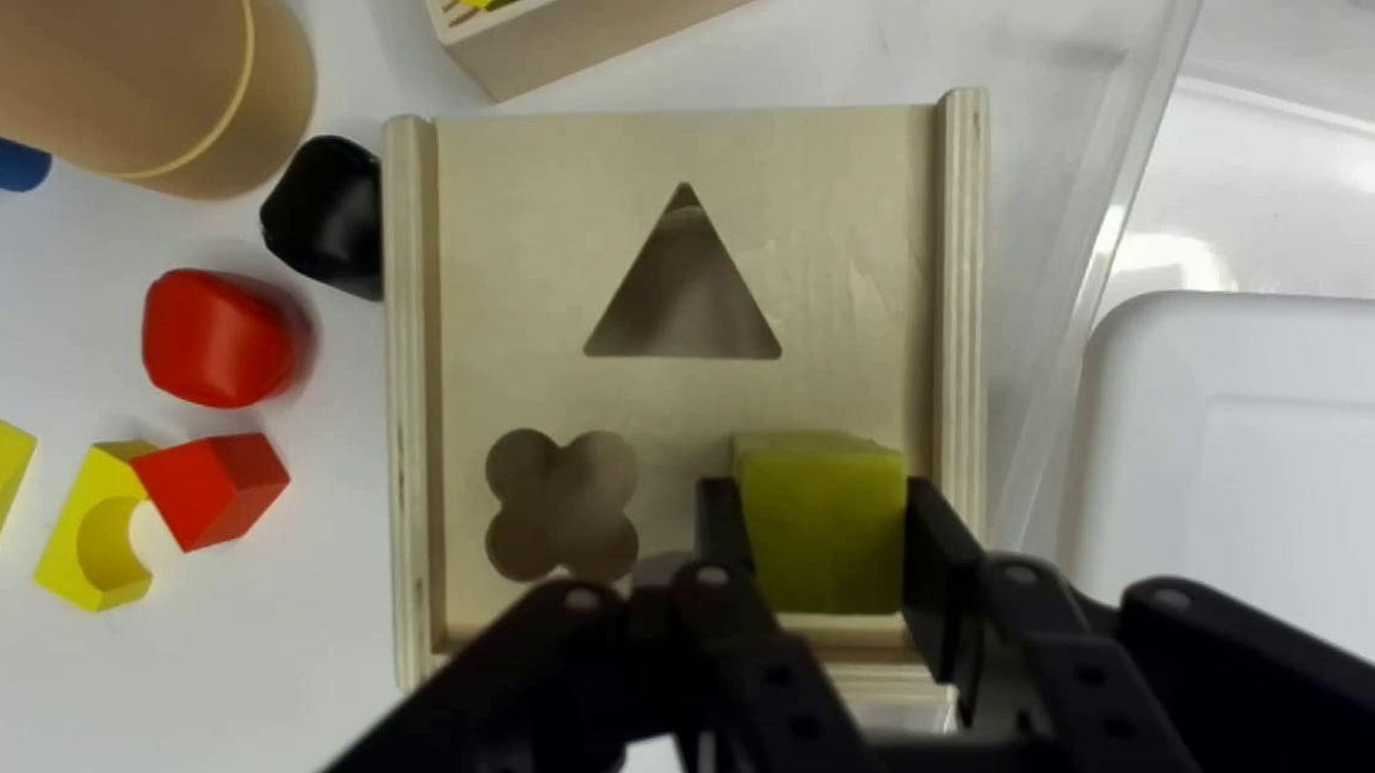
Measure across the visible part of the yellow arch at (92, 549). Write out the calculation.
True span ≈ 6.5 cm
Edge pixels: (92, 446), (92, 611)
Apparent span = 611 − 446 = 165 px
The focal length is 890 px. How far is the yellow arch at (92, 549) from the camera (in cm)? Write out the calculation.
Depth = focal length × true span ÷ apparent span = 890 × 6.5 ÷ 165 = 35.1 cm
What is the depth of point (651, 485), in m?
0.220
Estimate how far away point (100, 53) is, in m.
0.252
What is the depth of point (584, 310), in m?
0.219
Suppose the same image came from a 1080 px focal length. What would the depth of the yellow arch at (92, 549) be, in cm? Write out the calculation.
Depth = focal length × true span ÷ apparent span = 1080 × 6.5 ÷ 165 = 42.5 cm
